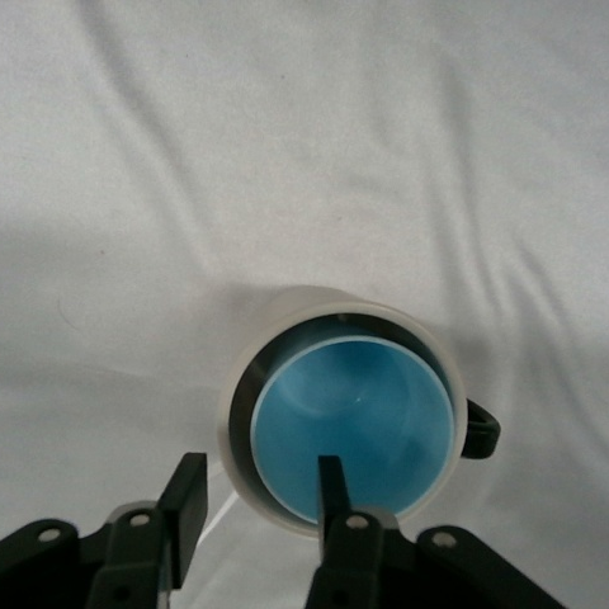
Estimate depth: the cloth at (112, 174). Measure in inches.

The cloth at (112, 174) appears at a camera distance of 9.5 inches.

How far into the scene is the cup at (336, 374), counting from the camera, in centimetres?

In this image, the depth of the cup at (336, 374) is roughly 25.8 centimetres.

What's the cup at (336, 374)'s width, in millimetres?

In reality, the cup at (336, 374) is 93 millimetres wide.

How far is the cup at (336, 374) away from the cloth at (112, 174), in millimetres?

The direct distance between the cup at (336, 374) and the cloth at (112, 174) works out to 152 millimetres.

